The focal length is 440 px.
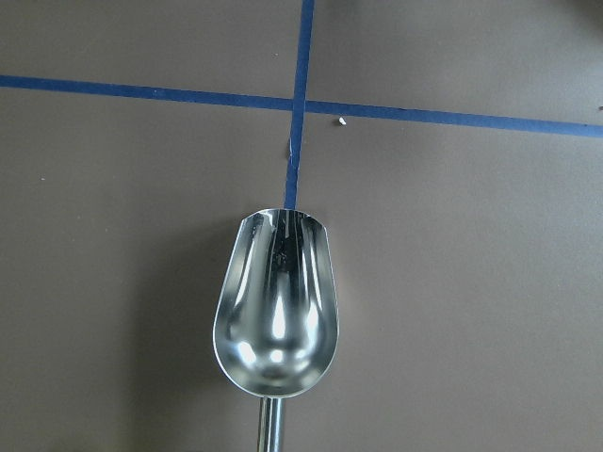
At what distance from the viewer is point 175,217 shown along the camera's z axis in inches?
14.75

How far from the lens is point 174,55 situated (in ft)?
1.22

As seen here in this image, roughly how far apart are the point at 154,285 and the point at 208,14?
23.6 centimetres

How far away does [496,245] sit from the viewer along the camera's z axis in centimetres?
37.5

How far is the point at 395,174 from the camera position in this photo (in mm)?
373

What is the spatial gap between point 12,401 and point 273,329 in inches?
9.56

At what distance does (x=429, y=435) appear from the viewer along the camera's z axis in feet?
1.24

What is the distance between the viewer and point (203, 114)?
372 millimetres

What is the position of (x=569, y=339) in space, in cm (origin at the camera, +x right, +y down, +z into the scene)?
(23.1, 10.0, 37.7)

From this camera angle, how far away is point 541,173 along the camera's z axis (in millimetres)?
373

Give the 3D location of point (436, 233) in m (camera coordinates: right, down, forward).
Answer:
(0.115, 0.007, 0.374)

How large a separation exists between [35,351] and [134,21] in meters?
0.30

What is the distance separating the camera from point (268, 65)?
371 mm

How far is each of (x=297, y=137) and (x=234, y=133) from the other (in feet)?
0.18

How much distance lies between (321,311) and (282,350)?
45 millimetres

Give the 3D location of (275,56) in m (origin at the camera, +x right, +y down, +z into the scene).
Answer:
(-0.023, -0.143, 0.370)

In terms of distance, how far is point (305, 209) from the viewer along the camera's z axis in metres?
0.37

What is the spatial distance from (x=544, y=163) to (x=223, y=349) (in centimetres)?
30.9
